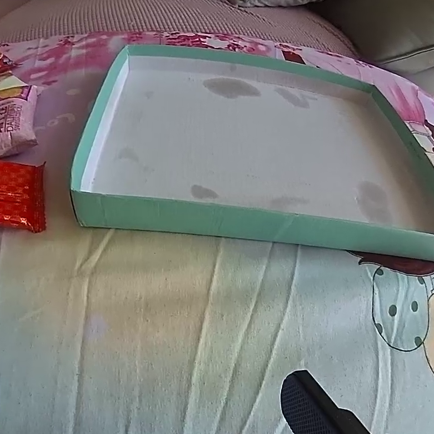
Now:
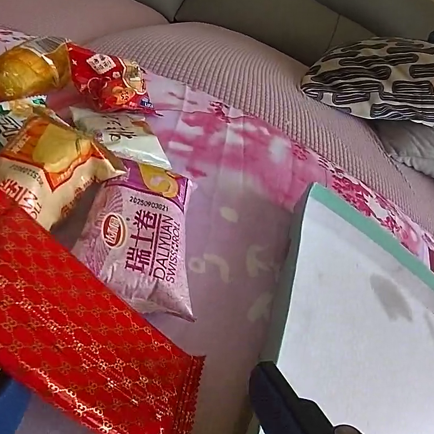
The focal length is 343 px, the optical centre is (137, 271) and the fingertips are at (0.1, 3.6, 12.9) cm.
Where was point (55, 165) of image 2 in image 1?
out of view
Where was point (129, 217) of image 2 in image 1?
out of view
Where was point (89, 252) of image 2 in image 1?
out of view
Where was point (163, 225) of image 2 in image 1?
[10, 109]
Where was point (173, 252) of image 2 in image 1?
[17, 117]
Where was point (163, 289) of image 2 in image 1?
[15, 135]
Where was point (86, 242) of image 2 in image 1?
out of view
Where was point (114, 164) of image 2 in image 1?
out of view
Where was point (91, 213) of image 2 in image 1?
out of view
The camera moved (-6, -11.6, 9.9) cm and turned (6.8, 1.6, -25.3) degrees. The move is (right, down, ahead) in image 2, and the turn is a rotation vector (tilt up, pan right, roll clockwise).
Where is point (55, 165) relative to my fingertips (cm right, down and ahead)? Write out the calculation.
In image 1: out of view, so can't triangulate
Depth ≈ 14.4 cm
Right of the camera ≈ -3.6 cm
Down from the camera ≈ -4.7 cm
Offset = (right, down, depth) - fingertips = (-3.6, -4.7, 14.4) - (0.1, 3.6, 12.9) = (-3.7, -8.3, 1.5) cm
Between the fingers? no
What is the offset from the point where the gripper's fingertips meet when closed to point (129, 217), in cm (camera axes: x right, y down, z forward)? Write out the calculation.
In image 1: out of view, so can't triangulate
Depth ≈ 15.9 cm
Right of the camera = (x - centre x) × depth / focal length = (129 - 137) × 15.9 / 343 = -0.4 cm
Down from the camera = (y - centre y) × depth / focal length = (217 - 271) × 15.9 / 343 = -2.5 cm
Offset = (right, down, depth) - fingertips = (-0.4, -2.5, 15.9) - (0.1, 3.6, 12.9) = (-0.5, -6.1, 3.0) cm
Between the fingers? no
